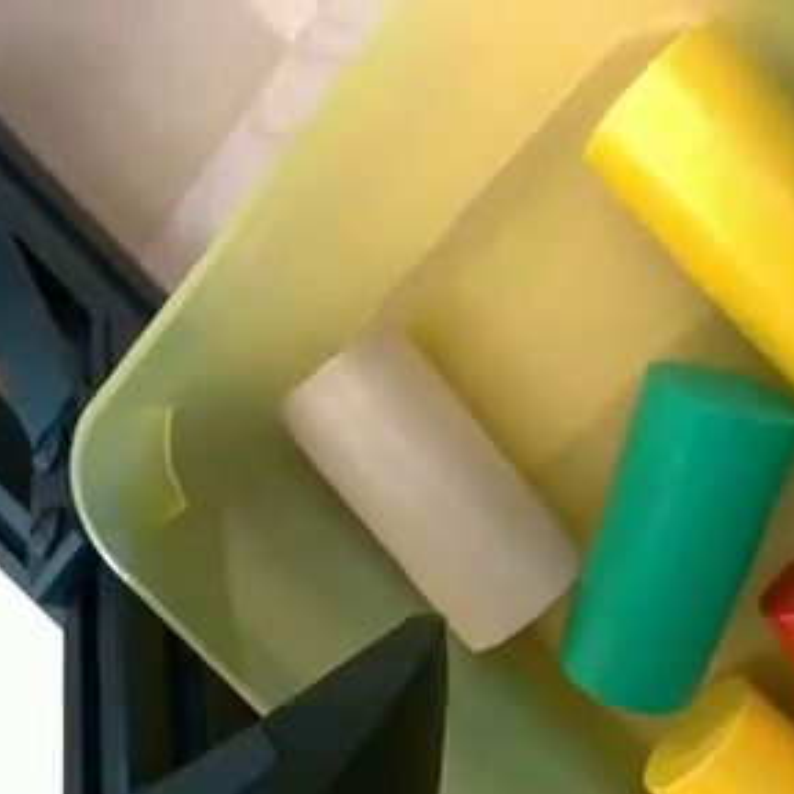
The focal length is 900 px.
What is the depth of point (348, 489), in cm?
17.0
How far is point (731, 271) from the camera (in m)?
0.139
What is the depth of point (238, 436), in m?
0.169
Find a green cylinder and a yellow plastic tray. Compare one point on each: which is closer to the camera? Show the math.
Green cylinder: at (715, 431), depth: about 14.8 cm
Yellow plastic tray: at (434, 219), depth: about 17.1 cm
Depths: 14.8 < 17.1
Closer: green cylinder
